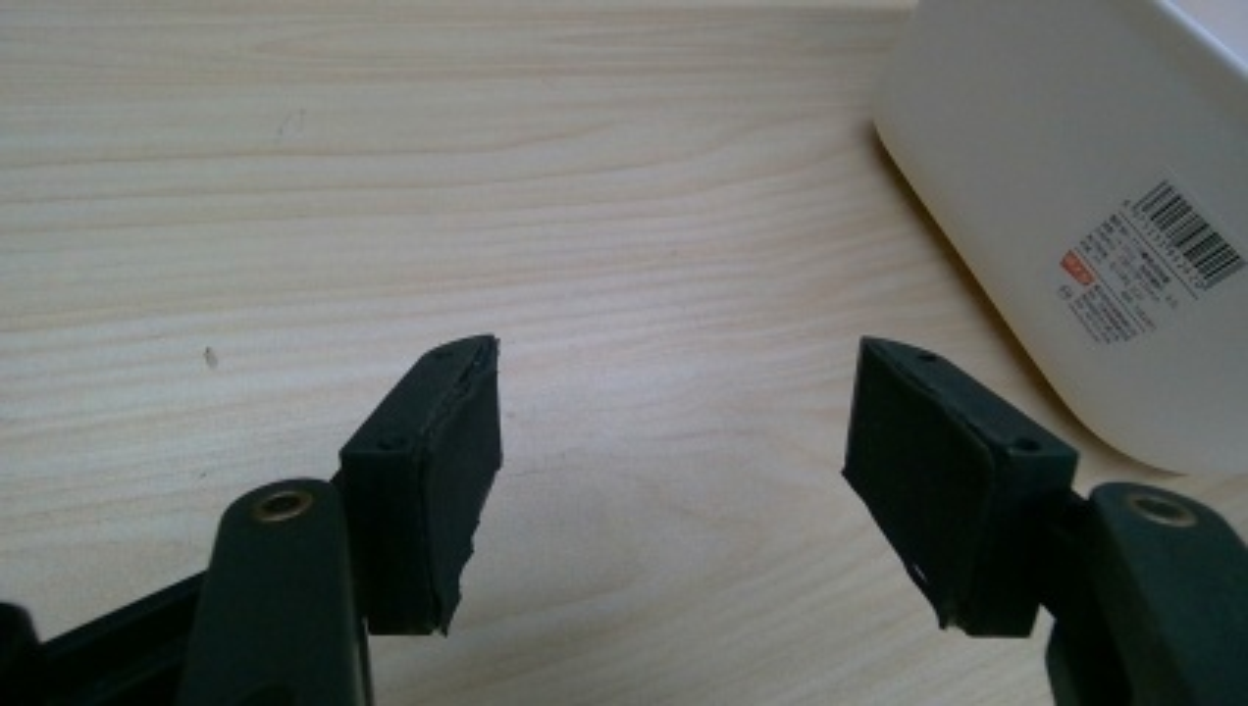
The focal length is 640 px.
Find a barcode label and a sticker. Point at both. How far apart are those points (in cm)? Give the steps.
Barcode label: pixel (1199, 242), depth: about 13.5 cm
Sticker: pixel (1146, 266), depth: about 14.6 cm
Gap across the image: about 0.4 cm
Depth gap = 14.6 - 13.5 = 1.1 cm
Total distance = sqrt(gap across the image^2 + depth gap^2) = sqrt(0.4^2 + 1.1^2) = 1.2 cm
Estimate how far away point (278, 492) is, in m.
0.069
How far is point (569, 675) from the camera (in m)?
0.125
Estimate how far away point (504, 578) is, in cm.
13.3
